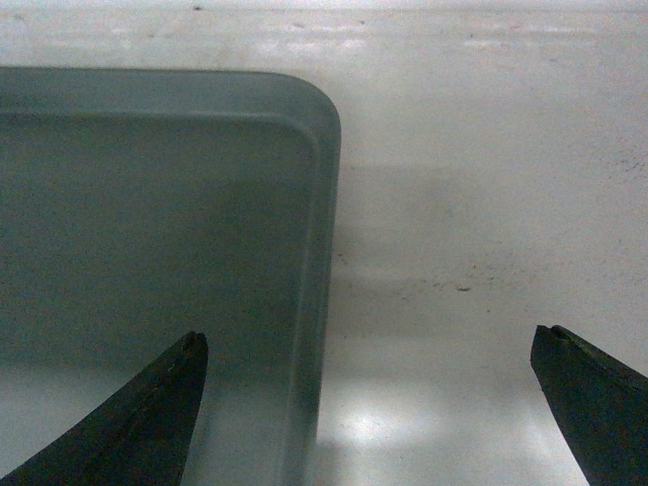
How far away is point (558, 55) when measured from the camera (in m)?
0.192

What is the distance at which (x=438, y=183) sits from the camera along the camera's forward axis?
150 millimetres

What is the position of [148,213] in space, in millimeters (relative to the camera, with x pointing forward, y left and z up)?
(154, 70, 14)

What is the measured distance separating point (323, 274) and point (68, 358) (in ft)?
0.275

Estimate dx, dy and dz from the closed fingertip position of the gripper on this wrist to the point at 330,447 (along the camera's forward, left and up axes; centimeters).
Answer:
(0.8, 0.9, -3.1)

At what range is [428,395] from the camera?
11.9 cm

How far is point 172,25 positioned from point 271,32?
0.178 ft

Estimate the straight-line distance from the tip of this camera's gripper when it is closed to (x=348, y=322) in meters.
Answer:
0.032

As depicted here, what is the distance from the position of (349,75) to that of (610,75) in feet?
0.388

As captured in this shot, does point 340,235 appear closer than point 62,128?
Yes

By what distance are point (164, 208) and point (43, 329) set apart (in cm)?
5.7

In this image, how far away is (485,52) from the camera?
195mm

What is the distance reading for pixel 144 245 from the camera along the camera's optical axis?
148 millimetres

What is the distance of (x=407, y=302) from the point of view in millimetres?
140

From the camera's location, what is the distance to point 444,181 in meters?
0.151

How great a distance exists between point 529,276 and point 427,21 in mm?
146

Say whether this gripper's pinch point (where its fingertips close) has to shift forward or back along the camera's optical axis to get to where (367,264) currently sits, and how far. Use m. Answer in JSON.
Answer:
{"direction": "forward", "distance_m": 0.044}

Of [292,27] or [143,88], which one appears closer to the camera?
[143,88]

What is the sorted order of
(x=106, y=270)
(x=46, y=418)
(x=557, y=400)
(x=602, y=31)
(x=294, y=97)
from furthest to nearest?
(x=602, y=31) > (x=294, y=97) > (x=106, y=270) > (x=46, y=418) > (x=557, y=400)

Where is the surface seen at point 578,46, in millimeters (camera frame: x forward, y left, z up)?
(195, -119, 99)

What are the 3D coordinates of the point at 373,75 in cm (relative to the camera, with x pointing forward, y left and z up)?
(18.7, -1.9, 8.1)

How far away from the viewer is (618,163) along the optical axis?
15.6 cm

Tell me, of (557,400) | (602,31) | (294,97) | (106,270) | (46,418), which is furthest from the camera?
(602,31)

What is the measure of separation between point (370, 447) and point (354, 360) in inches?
0.97

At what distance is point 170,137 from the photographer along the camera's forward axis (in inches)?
6.41

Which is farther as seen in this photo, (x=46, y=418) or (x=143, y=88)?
(x=143, y=88)

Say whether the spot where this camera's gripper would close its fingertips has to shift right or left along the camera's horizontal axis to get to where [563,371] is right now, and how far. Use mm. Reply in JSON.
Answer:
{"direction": "right", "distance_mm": 42}
